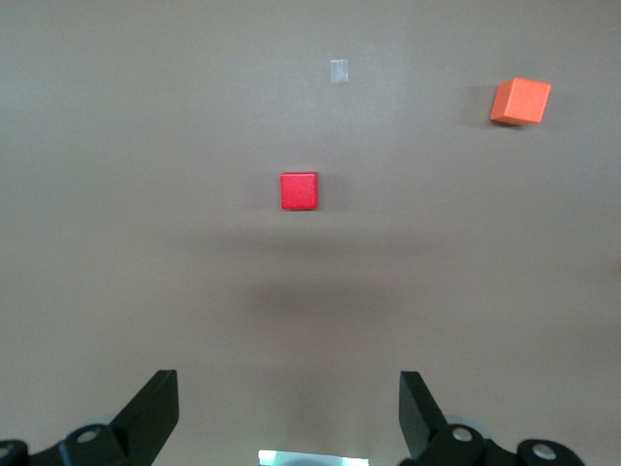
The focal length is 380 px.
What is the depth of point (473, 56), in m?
0.51
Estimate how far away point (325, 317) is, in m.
0.61
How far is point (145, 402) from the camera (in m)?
0.12
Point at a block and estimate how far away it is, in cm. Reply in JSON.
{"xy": [520, 101], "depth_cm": 47.7}
